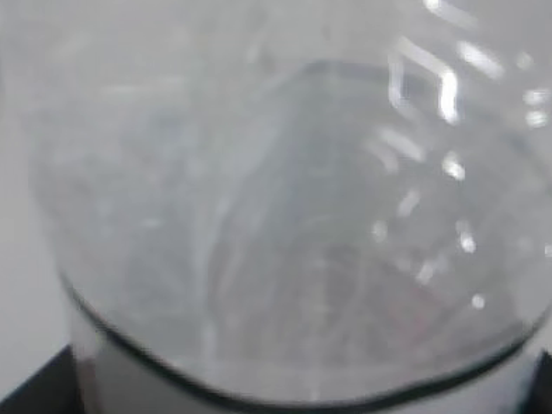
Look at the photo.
Point (14,232) is how far from the camera in centimeters? 42 centimetres
What's the range from the camera to point (9,239) in centimeters? 42 centimetres
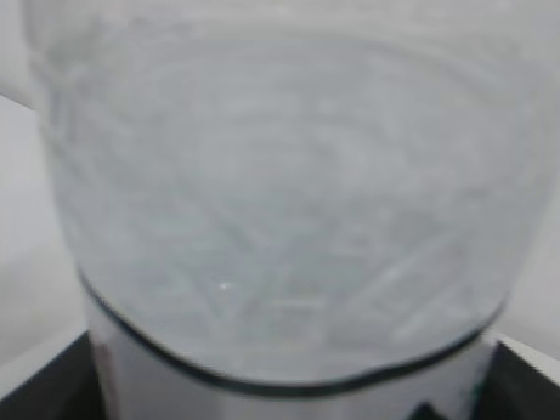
Point (22,406) is how far from the camera in centimeters? 8 centimetres
What's the range from the camera to point (536,393) in centimeters? 8 centimetres
